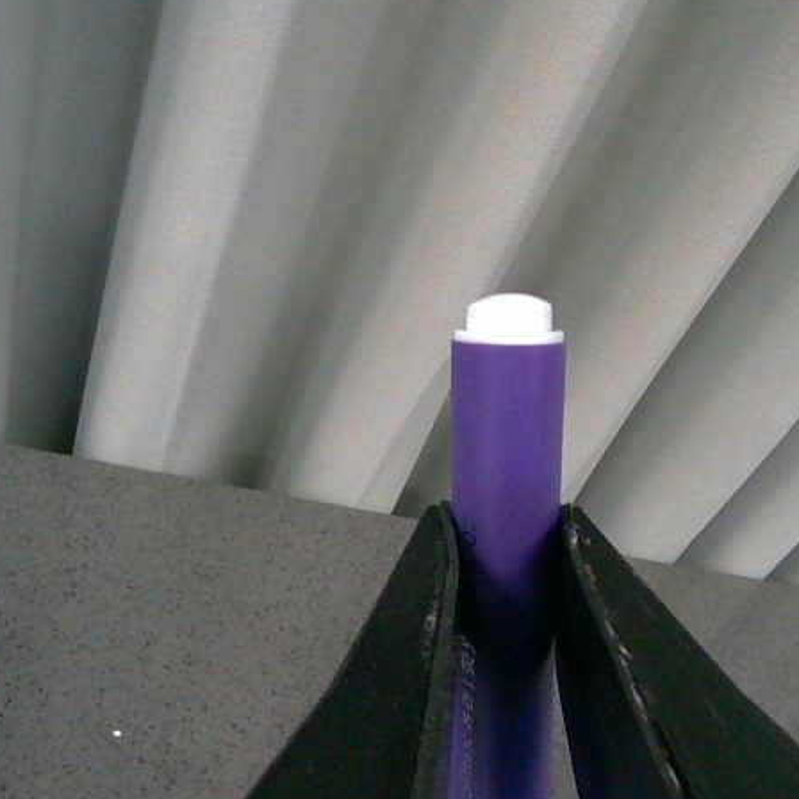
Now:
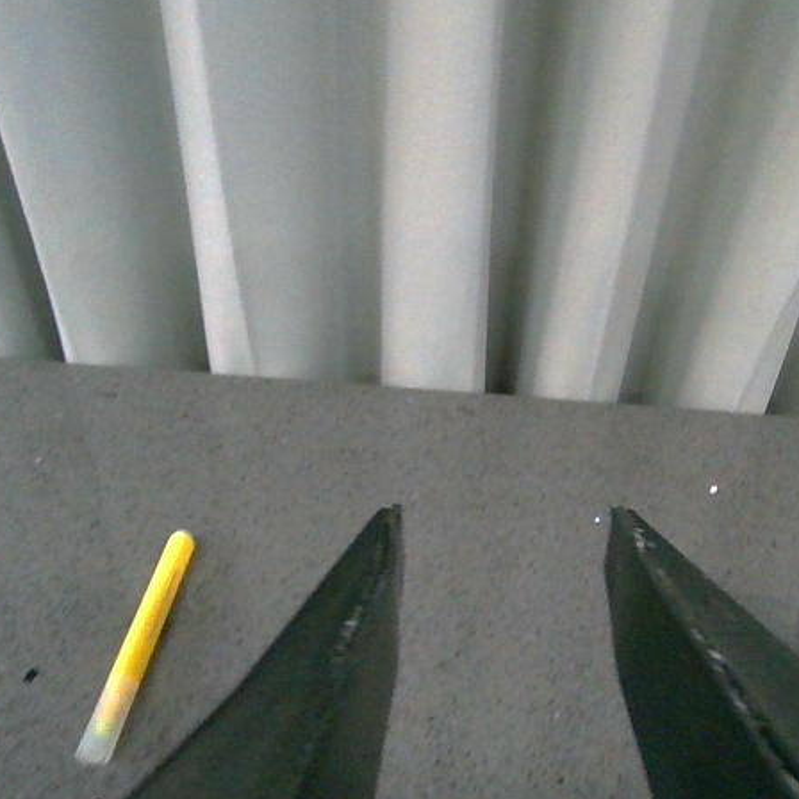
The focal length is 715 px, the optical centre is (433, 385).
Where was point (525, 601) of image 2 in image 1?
out of view
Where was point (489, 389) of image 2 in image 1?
[17, 442]
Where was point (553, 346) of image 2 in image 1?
[109, 391]
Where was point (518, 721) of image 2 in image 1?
out of view
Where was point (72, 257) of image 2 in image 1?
out of view
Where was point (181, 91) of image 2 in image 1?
out of view
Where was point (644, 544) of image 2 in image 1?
on the gripper
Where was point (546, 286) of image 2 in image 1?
[105, 301]
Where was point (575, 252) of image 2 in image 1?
[145, 260]
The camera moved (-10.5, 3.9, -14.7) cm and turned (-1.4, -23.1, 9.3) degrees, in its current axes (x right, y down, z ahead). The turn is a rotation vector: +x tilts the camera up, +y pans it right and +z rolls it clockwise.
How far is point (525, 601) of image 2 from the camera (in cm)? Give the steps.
In image 1: out of view, so can't triangulate
Depth ≈ 41.2 cm
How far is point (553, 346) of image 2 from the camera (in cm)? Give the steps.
In image 1: (109, 391)
Lens distortion: small
Without the rotation = (109, 391) rotated by (1.4, 23.1, -9.3) degrees = (419, 399)
Parallax in x = 419 - 553 = -134 px
Pixels from centre = 419 - 433 = -14 px
Depth = (focal length * move right - pixels from centre * move ahead) / parallax = (715 * (-10.5) - (-14) * (-14.7)) / (-134) = (-7507.5 - 205.8) / (-134) = -7713.3 / (-134) = 57.6 cm
